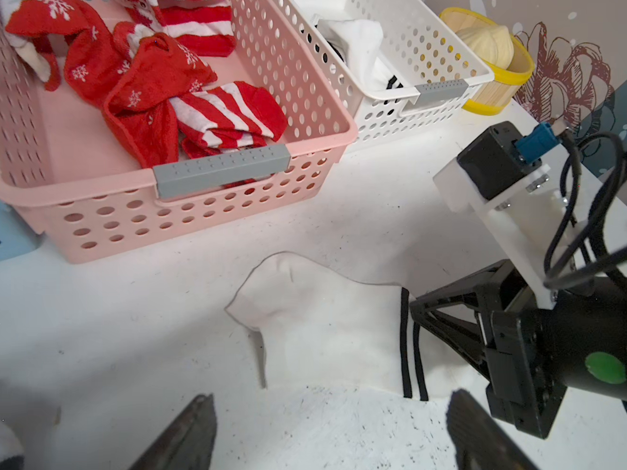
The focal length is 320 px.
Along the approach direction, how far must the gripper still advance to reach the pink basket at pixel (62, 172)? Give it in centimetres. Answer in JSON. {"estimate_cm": 16.7}
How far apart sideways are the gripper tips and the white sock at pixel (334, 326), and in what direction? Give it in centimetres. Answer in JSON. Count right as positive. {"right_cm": 0.5}
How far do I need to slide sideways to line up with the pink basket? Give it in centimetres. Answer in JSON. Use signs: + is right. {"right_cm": -19.8}
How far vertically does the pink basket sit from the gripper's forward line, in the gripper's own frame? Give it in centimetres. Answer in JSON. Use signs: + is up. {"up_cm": 1.3}
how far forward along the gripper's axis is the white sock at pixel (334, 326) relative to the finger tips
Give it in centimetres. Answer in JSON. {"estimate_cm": 12.3}
